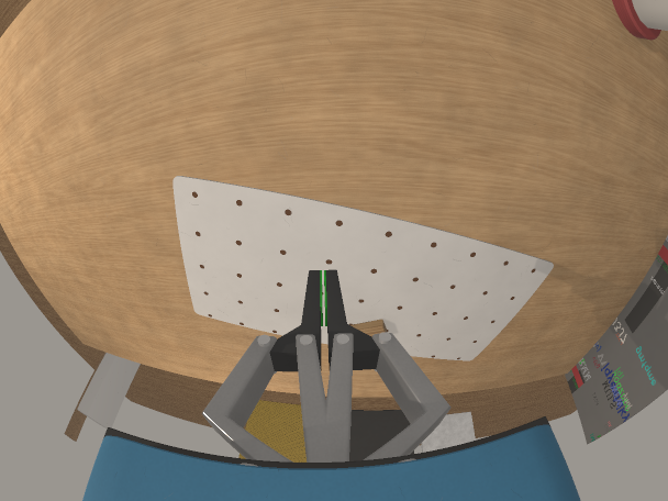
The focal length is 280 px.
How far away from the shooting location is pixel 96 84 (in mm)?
194

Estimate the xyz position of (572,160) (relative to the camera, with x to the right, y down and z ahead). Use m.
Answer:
(0.269, -0.100, 0.219)

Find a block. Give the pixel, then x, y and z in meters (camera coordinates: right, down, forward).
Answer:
(371,326), at (0.054, 0.107, 0.379)

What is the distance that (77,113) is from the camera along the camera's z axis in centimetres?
21.3

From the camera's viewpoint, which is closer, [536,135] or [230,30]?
[230,30]

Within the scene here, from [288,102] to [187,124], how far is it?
0.108 metres

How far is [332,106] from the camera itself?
22.2 centimetres

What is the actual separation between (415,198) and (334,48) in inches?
6.42

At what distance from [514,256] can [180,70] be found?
430 mm

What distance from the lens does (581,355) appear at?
467 mm

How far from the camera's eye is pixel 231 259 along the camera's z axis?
0.336 meters

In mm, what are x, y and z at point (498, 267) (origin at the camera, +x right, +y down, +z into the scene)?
(212, 22, 315)

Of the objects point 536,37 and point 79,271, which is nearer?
point 536,37

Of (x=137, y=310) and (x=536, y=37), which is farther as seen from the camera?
(x=137, y=310)

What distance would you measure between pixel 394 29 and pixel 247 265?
12.04 inches

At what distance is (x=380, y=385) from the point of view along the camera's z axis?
0.523 meters

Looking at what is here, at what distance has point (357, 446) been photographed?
2.248 m

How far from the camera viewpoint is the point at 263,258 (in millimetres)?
331
